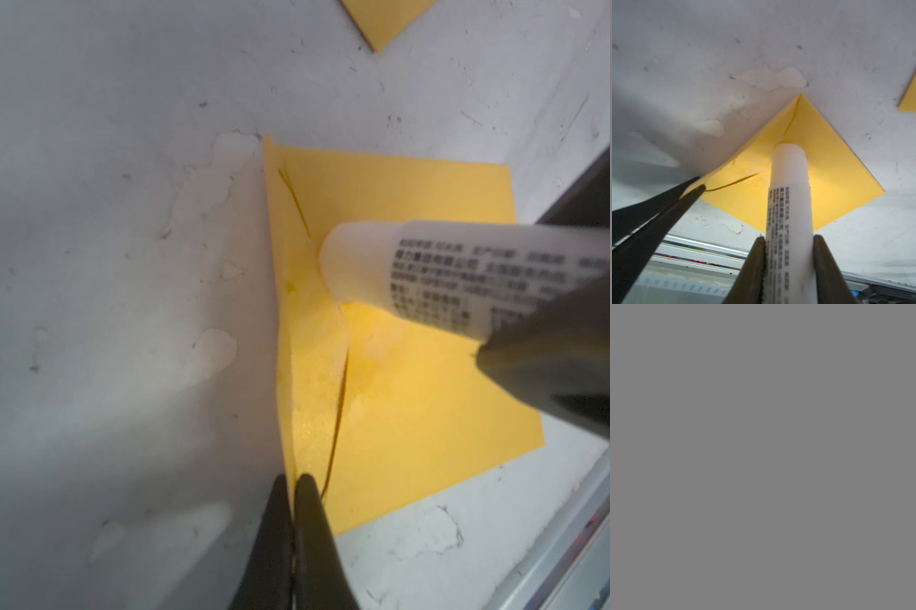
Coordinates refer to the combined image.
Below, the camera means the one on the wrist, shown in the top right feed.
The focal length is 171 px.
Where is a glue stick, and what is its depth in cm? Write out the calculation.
Pixel: (788, 184)
Endpoints: (766, 223), (812, 223)
Size in pixels = 812 - 766 = 46 px
Actual size ~ 2.3 cm
Distance = focal length * actual size / size in pixels = 171 * 2.3 / 46 = 8.5 cm
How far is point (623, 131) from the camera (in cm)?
10.1
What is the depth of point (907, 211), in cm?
15.7
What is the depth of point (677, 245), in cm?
17.9
